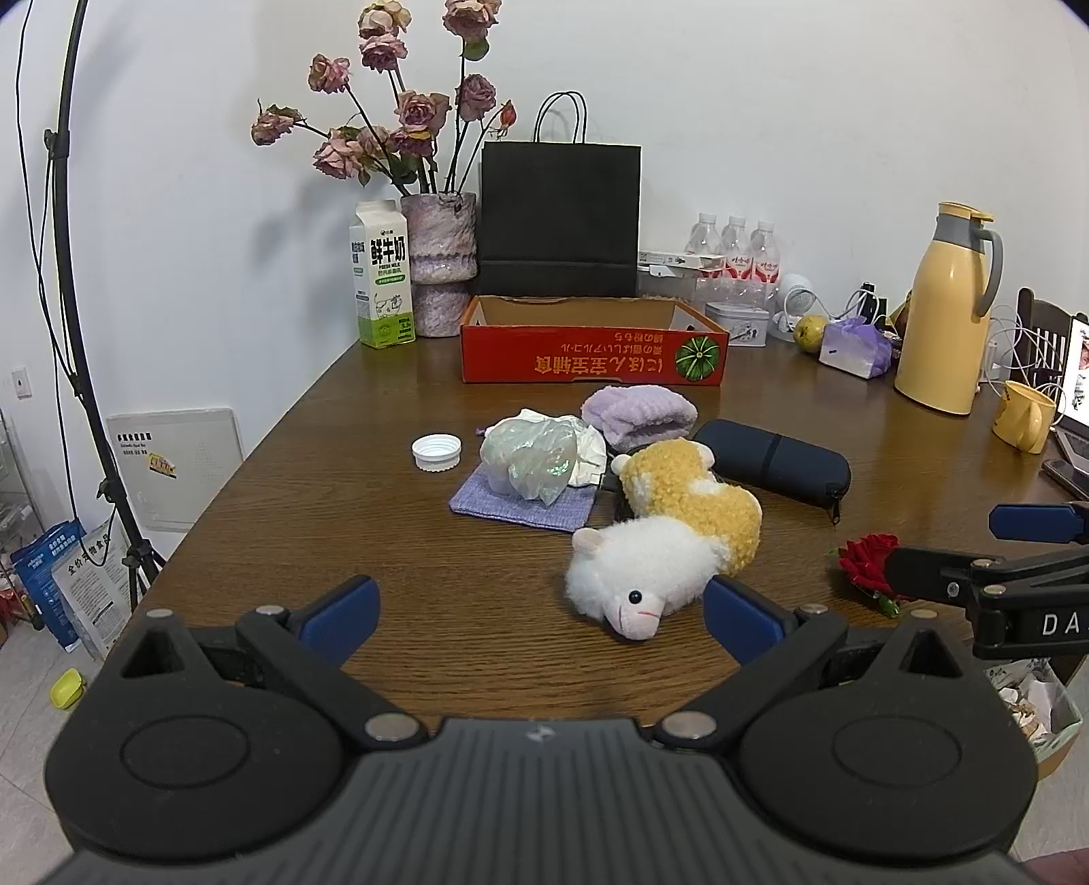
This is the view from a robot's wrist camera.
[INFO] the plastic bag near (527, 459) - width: 0.066 m
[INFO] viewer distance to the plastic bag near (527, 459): 0.339 m
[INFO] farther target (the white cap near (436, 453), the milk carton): the milk carton
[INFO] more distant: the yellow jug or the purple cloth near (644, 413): the yellow jug
